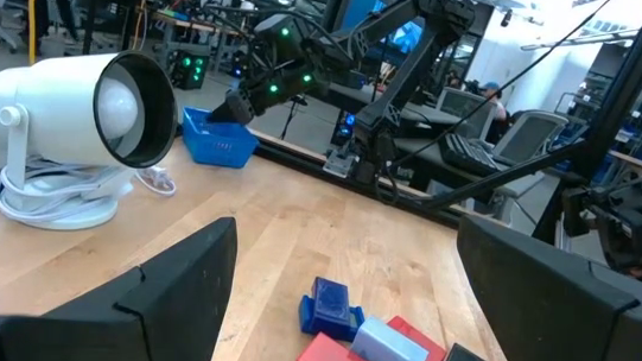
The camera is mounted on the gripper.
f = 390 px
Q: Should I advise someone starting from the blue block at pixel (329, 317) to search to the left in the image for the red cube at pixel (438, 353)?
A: no
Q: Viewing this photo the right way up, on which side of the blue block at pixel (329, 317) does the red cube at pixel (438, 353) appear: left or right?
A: right
